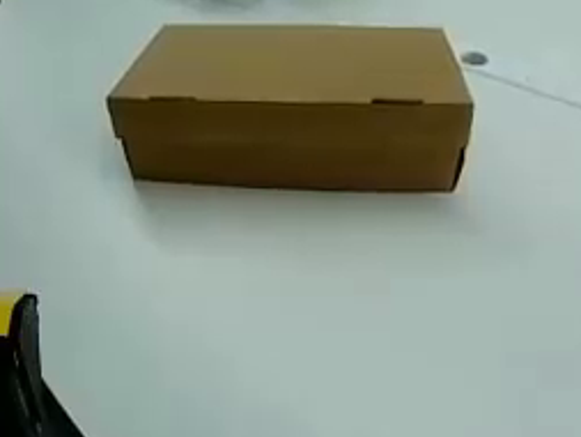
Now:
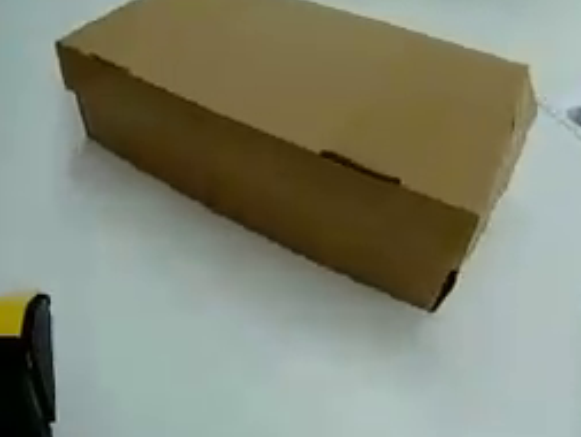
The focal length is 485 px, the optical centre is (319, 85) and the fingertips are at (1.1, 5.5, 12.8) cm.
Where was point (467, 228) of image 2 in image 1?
[468, 117]
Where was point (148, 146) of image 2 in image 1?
[210, 157]
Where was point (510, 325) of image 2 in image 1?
[499, 185]
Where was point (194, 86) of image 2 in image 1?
[257, 94]
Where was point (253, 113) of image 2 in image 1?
[310, 97]
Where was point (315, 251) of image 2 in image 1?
[350, 184]
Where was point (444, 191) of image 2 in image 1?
[448, 100]
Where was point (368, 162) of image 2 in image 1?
[397, 96]
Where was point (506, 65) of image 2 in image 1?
[426, 30]
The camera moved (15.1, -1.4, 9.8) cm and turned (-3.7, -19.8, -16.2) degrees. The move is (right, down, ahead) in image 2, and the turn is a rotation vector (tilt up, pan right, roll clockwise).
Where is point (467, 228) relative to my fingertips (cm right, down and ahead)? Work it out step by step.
Same point in image 1: (468, 117)
Lens distortion: large, but it mostly cancels out here
Corrected for the turn = (468, 117) rotated by (3.7, 19.8, 16.2) degrees = (664, 163)
Disparity in x = 664 - 467 = 197 px
Pixels from centre = 664 - 319 = 345 px
Depth = (focal length * move right - pixels from centre * move ahead) / disparity = (485 * 15.1 - 345 * 9.8) / 197 = (7323.5 - 3381) / 197 = 3942.5 / 197 = 20.0 cm
Right of the camera ~ 6.5 cm
Down from the camera ~ 6.3 cm
From the fingertips = (right, down, depth) - fingertips = (6.5, 6.3, 20.0) - (1.1, 5.5, 12.8) = (5.4, 0.8, 7.2) cm
Between the fingers? no
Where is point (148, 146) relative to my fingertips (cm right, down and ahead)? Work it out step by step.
Same point in image 1: (210, 157)
Lens distortion: small
Corrected for the turn = (210, 157) rotated by (3.7, 19.8, 16.2) degrees = (367, 115)
Disparity in x = 367 - 148 = 219 px
Pixels from centre = 367 - 319 = 48 px
Depth = (focal length * move right - pixels from centre * move ahead) / disparity = (485 * 15.1 - 48 * 9.8) / 219 = (7323.5 - 470.4) / 219 = 6853.1 / 219 = 31.3 cm
Right of the camera ~ -11.6 cm
Down from the camera ~ 4.1 cm
From the fingertips = (right, down, depth) - fingertips = (-11.6, 4.1, 31.3) - (1.1, 5.5, 12.8) = (-12.7, -1.4, 18.5) cm
Between the fingers? no
